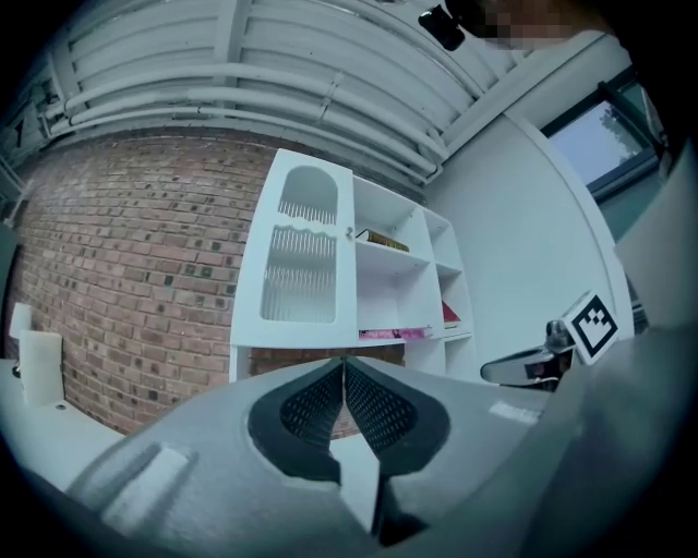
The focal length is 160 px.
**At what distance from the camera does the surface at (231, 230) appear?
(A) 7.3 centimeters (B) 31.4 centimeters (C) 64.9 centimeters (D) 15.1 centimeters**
(C)

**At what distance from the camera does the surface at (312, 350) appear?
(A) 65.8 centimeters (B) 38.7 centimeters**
(A)

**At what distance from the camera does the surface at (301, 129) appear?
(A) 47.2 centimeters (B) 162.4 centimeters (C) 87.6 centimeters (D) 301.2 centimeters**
(C)

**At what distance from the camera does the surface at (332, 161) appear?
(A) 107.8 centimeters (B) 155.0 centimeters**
(A)

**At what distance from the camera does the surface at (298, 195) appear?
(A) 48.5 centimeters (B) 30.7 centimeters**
(A)

